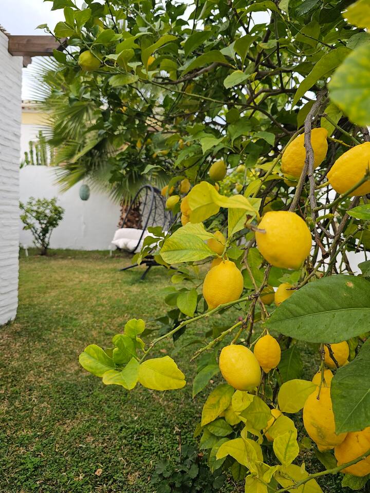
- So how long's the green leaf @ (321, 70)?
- The estimated length of the green leaf @ (321, 70) is 10.8cm.
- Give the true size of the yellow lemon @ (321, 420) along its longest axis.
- At its longest, the yellow lemon @ (321, 420) measures roughly 8.5cm.
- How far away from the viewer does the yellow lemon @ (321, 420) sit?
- The estimated depth of the yellow lemon @ (321, 420) from the camera is 65.8cm.
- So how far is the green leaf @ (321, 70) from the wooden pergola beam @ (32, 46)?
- The 3D distance between the green leaf @ (321, 70) and the wooden pergola beam @ (32, 46) comes to 314.1cm.
